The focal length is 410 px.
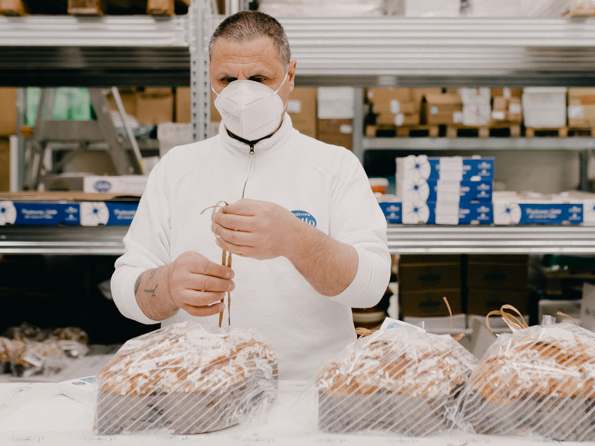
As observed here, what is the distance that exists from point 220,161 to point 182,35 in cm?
57

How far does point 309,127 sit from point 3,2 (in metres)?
1.68

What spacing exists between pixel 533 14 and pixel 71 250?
204cm

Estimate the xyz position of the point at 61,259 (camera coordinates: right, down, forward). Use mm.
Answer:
(-1207, 185, 2131)

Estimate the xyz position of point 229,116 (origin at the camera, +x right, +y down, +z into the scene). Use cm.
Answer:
(-18, -28, 110)

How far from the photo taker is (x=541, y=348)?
0.61 meters

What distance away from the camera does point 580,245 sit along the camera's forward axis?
147 centimetres

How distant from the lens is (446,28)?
1469mm

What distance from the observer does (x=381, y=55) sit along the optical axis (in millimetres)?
1480

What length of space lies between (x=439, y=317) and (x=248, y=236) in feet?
5.66

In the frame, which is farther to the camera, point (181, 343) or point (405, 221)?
point (405, 221)

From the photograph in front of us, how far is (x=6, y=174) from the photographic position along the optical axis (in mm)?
2513

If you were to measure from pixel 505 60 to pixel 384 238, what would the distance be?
3.86 feet

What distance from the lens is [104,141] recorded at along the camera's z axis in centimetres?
215

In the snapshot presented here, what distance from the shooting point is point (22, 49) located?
1752mm

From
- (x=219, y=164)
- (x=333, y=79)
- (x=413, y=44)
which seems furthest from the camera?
(x=333, y=79)

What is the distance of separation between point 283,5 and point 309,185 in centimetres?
89

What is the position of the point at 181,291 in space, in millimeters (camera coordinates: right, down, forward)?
(-218, 128, 778)

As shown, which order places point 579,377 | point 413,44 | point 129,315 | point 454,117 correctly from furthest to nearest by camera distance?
point 454,117 > point 413,44 > point 129,315 > point 579,377

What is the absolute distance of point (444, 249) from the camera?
1500mm

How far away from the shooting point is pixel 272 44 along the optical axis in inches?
42.0

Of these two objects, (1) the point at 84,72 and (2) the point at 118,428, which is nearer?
(2) the point at 118,428

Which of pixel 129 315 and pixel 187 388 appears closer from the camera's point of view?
pixel 187 388
